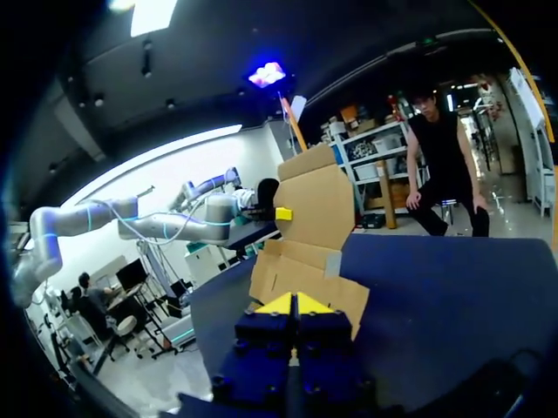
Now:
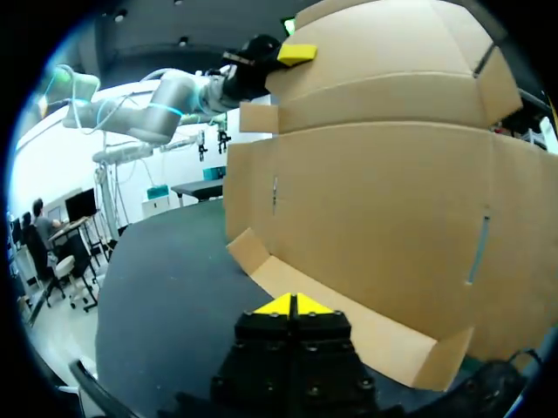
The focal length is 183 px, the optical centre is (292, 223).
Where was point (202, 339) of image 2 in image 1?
hidden
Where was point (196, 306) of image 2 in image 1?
hidden
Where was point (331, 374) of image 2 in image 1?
on the gripper
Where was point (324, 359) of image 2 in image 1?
on the gripper
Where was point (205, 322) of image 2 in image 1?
hidden
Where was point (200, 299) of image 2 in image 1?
hidden
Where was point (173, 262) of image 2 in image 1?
[233, 317]
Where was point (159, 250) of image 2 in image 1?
[222, 311]
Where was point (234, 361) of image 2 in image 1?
on the gripper
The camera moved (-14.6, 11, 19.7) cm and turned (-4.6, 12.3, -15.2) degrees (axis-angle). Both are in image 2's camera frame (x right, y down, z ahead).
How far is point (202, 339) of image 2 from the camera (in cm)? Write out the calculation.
In image 1: hidden, so can't triangulate
Depth ≈ 11.1 cm
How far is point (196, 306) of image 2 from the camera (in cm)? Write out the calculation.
In image 1: hidden, so can't triangulate
Depth ≈ 14.7 cm
